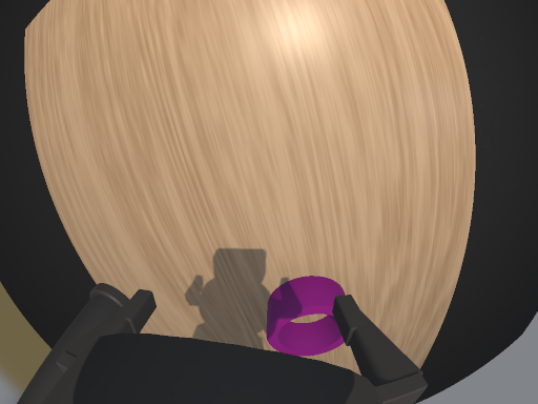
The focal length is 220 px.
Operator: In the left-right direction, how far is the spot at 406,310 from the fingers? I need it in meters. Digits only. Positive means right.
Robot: +0.229
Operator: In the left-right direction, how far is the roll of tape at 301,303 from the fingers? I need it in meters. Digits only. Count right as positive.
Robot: +0.046
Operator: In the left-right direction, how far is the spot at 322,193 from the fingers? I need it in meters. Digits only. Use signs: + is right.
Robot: +0.065
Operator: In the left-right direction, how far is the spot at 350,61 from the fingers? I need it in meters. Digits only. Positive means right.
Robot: +0.087
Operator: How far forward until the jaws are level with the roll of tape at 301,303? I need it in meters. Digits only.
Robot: 0.108
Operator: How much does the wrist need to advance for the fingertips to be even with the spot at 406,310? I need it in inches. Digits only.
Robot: 6.1
